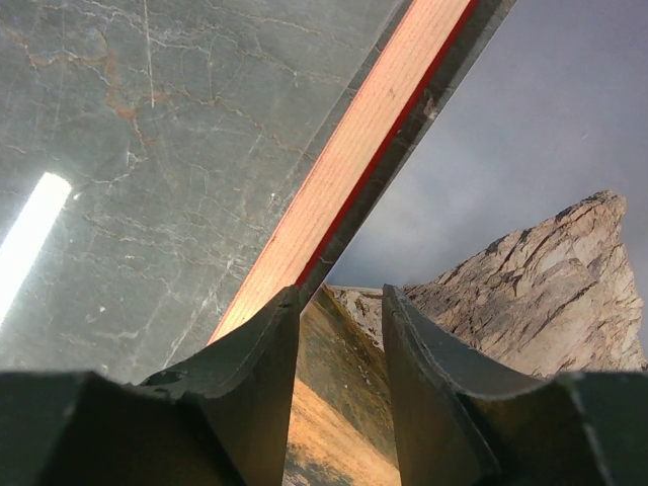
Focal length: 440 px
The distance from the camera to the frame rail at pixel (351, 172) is 155 millimeters.
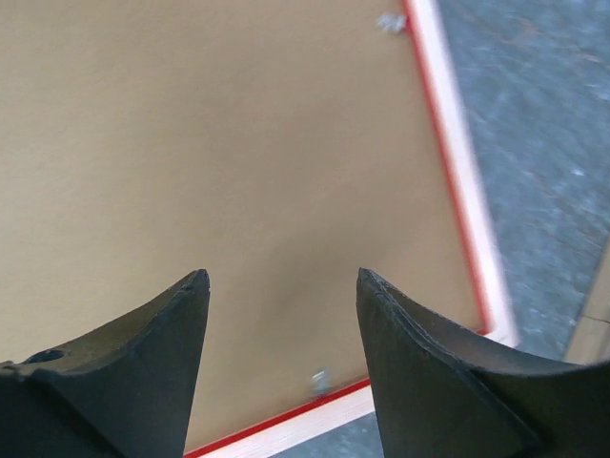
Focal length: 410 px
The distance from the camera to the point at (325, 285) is 242 millimeters.
